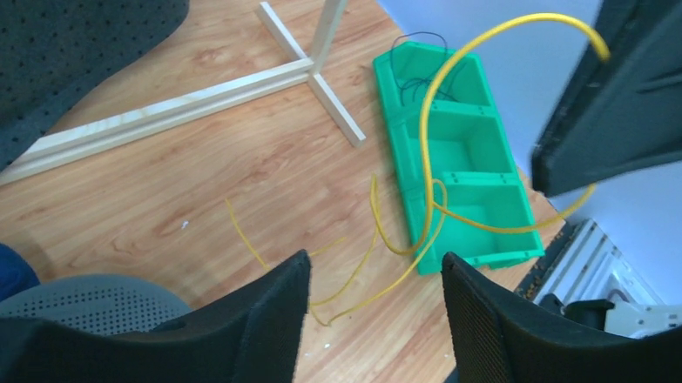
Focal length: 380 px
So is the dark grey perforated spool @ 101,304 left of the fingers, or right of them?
Left
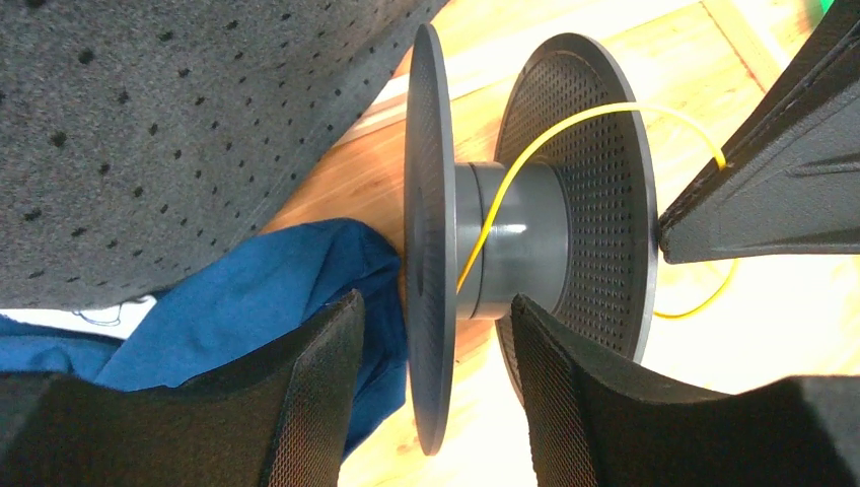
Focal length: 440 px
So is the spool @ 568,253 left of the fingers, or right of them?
Right
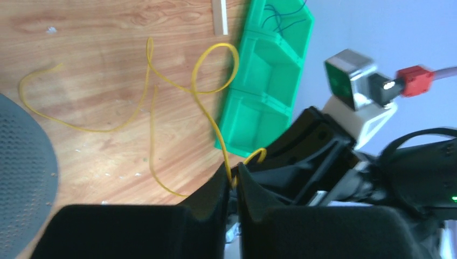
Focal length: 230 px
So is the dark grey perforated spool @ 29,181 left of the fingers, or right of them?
Left
